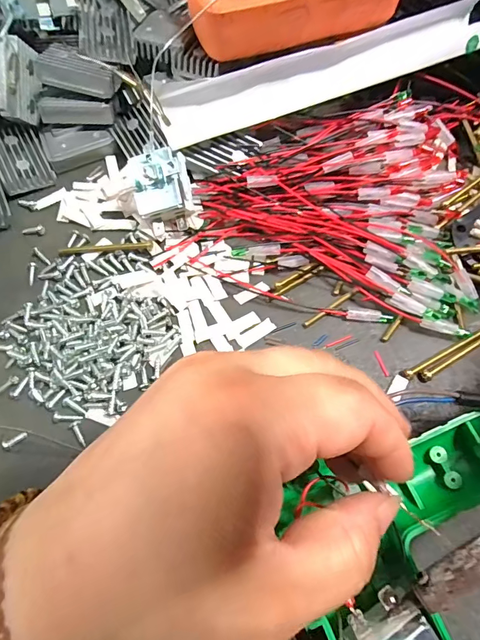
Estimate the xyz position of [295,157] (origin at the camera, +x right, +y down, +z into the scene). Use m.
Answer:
(0.035, -0.102, 0.248)

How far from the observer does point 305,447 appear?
10.0cm

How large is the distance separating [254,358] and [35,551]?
76mm

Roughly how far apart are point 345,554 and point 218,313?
0.144 metres

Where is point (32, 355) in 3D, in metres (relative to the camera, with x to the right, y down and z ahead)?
(-0.114, 0.019, 0.216)

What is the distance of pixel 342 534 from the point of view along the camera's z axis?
0.368 feet

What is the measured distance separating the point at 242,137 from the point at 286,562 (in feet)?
0.764

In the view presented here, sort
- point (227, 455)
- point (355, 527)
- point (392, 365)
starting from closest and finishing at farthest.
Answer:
1. point (227, 455)
2. point (355, 527)
3. point (392, 365)

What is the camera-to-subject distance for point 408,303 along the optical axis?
215 mm

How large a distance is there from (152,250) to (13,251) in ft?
0.291

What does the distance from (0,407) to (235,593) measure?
0.175 metres

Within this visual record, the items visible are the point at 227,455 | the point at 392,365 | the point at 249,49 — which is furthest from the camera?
the point at 249,49

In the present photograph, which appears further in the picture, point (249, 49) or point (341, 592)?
point (249, 49)

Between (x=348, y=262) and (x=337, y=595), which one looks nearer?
(x=337, y=595)

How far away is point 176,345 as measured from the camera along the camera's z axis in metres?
0.220

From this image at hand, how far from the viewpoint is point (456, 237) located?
0.242 metres

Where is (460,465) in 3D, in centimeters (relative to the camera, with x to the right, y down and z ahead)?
(10.1, 6.6, 18.0)

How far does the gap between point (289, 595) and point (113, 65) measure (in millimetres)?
288

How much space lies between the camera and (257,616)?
9.3 centimetres

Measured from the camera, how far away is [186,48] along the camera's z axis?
0.827ft

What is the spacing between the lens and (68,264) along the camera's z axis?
240 millimetres

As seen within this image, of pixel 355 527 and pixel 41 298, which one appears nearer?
pixel 355 527

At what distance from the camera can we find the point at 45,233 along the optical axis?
0.822 feet
